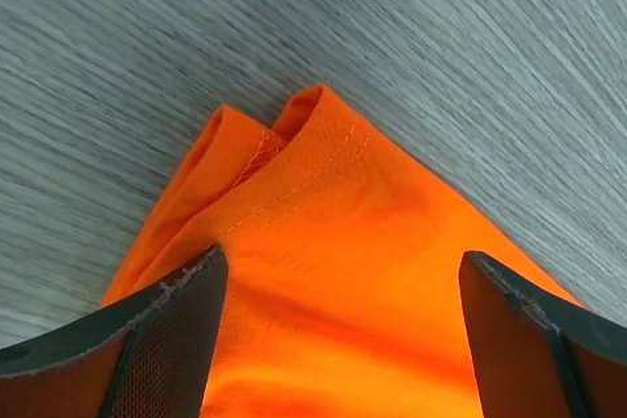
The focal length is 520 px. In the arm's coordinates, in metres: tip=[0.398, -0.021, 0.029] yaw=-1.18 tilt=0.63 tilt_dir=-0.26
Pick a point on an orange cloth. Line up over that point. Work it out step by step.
Orange cloth: at (343, 402)
Going straight down, the gripper lands at: (327, 240)
Offset right in the picture ≈ 0.007 m
Offset up in the picture ≈ -0.070 m
Picture right, in the arm's axes = (cos(yaw), sin(yaw)) = (cos(-1.18), sin(-1.18)) = (0.381, -0.925)
Picture up, in the arm's axes = (-sin(yaw), cos(yaw)) = (0.925, 0.381)
Move = offset right · picture right + offset up · picture up = 0.007 · (0.381, -0.925) + (-0.070) · (0.925, 0.381) = (-0.062, -0.033) m
Goal = tip + move = (0.398, -0.021) + (-0.062, -0.033) = (0.336, -0.054) m
Distance to move = √((-0.062)² + (-0.033)²) = 0.070 m
Lined up to begin with (within 0.02 m)? 0.070 ≥ 0.02, so no
